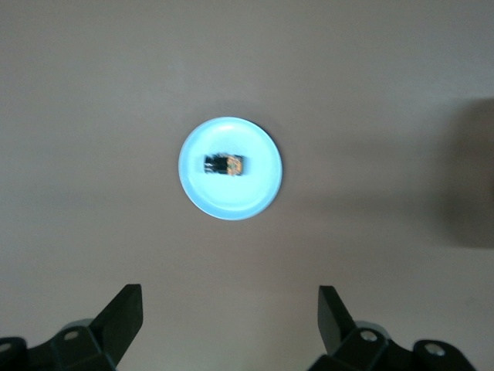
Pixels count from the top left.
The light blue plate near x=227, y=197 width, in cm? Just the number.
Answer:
18.7
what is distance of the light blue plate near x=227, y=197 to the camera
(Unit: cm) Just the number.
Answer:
56.2
